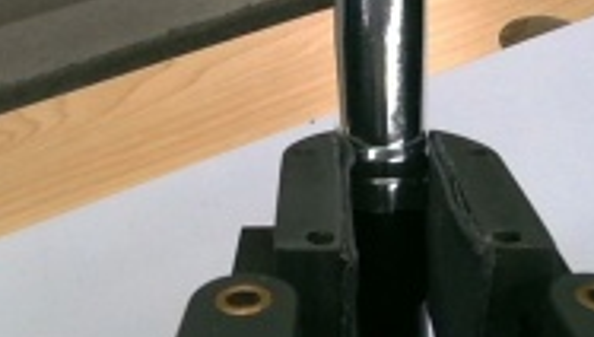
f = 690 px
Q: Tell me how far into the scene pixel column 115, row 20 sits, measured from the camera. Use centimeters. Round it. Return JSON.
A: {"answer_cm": 143}
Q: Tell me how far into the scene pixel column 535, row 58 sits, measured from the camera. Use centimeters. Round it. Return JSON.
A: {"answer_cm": 31}
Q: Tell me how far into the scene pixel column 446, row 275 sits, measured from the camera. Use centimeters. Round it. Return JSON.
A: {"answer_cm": 8}
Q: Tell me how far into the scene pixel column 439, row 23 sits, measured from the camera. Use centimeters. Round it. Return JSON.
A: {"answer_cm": 37}
